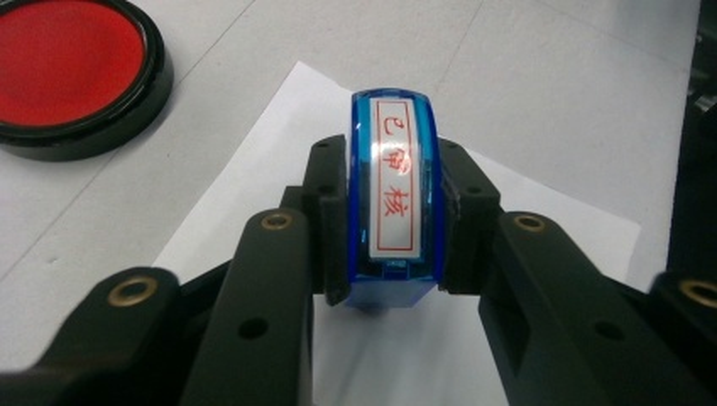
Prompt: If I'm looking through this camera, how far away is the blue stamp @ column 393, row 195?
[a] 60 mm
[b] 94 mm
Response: b

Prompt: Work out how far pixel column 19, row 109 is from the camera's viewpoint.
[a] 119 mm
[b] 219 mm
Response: a

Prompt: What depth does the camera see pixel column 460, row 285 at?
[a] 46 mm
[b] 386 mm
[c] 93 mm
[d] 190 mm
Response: c

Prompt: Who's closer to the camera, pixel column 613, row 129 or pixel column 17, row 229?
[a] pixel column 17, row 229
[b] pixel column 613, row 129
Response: a

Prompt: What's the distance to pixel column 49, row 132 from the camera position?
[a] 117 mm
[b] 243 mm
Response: a

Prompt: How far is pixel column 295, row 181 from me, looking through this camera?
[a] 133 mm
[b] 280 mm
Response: a

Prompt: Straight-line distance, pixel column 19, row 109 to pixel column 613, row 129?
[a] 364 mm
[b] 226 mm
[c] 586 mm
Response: b

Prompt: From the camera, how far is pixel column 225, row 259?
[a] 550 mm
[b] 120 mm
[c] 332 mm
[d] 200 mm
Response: b

